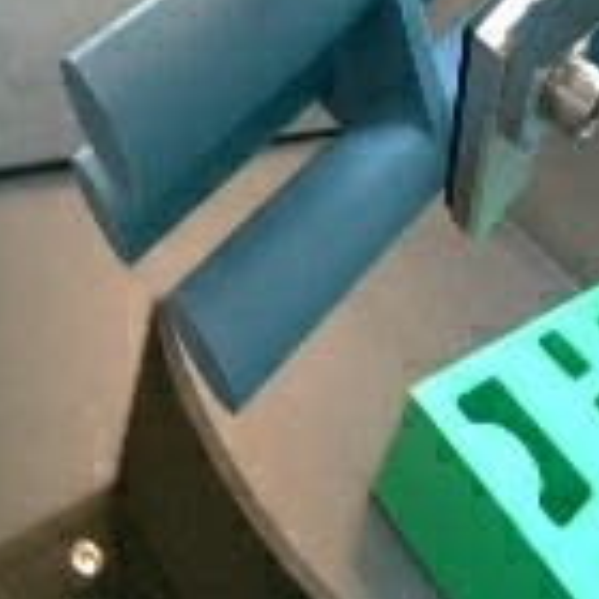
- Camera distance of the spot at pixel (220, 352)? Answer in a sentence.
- The spot at pixel (220, 352) lies at roughly 10.0 cm from the camera.
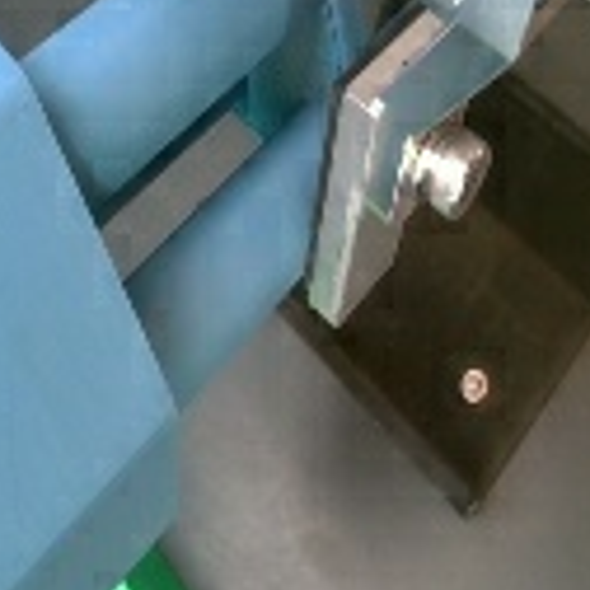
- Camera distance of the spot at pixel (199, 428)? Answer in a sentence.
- The spot at pixel (199, 428) lies at roughly 33.0 cm from the camera.
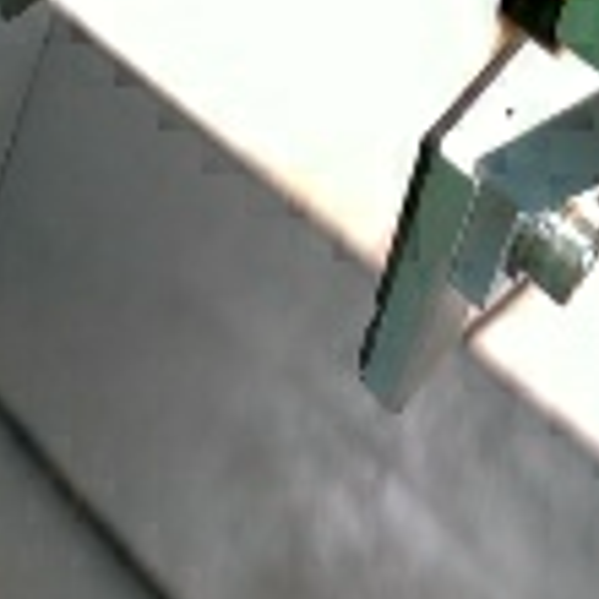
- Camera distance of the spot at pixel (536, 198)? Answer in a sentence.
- The spot at pixel (536, 198) lies at roughly 10.5 cm from the camera.
